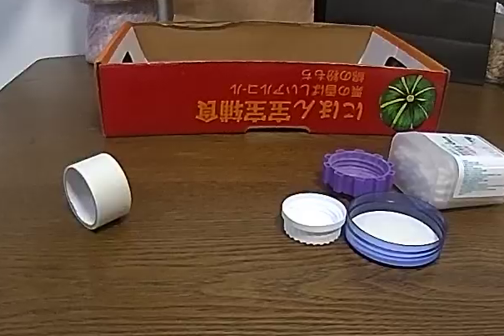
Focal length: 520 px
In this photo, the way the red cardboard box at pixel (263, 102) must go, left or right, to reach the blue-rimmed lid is right.
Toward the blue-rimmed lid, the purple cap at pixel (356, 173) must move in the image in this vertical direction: down.
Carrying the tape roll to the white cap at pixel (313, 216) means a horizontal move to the right in the frame.
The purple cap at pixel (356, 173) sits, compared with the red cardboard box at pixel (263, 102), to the right in the photo.
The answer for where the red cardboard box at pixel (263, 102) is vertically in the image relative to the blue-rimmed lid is up.
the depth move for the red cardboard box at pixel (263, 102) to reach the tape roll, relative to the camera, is closer
